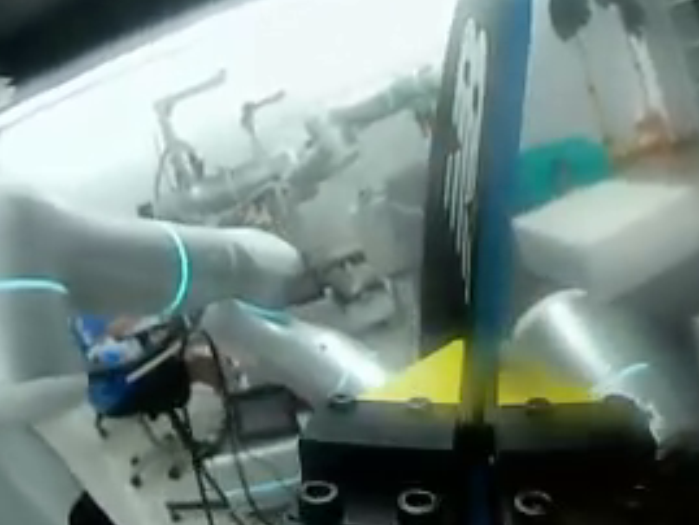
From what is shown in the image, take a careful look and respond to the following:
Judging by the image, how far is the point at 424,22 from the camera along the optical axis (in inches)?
159.84

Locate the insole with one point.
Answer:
(482,191)

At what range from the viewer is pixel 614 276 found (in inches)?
40.42

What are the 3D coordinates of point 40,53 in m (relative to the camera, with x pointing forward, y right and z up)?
(4.553, -3.186, 1.777)

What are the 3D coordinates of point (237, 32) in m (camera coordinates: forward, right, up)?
(4.183, -0.989, 1.809)

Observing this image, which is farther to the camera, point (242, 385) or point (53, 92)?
point (53, 92)

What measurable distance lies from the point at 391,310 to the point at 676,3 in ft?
12.00

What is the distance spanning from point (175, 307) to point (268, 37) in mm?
4072

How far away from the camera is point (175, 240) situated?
550 mm

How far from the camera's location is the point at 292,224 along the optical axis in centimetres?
424.7

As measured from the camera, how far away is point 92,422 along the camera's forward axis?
3.51 meters

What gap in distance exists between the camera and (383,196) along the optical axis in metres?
4.26

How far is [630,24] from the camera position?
3.91m

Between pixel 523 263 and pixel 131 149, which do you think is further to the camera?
pixel 131 149

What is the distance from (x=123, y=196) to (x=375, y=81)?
11.509 ft

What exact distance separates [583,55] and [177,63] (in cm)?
344.0

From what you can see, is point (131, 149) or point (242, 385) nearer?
point (242, 385)

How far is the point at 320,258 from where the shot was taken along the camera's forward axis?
14.176 ft
